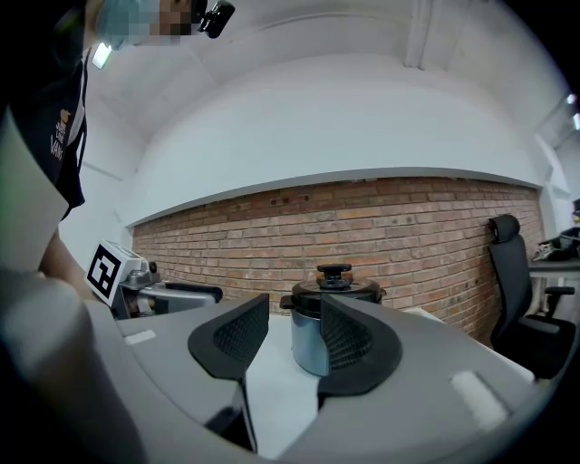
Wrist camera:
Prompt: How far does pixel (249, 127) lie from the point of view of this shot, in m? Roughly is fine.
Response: 0.78

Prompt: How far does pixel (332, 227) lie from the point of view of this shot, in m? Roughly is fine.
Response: 0.67

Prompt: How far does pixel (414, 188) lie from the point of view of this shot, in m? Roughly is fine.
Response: 0.58

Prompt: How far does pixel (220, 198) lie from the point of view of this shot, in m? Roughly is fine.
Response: 0.82

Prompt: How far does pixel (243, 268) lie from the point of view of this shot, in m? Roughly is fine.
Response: 0.76

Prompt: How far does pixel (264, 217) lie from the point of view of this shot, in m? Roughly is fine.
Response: 0.78

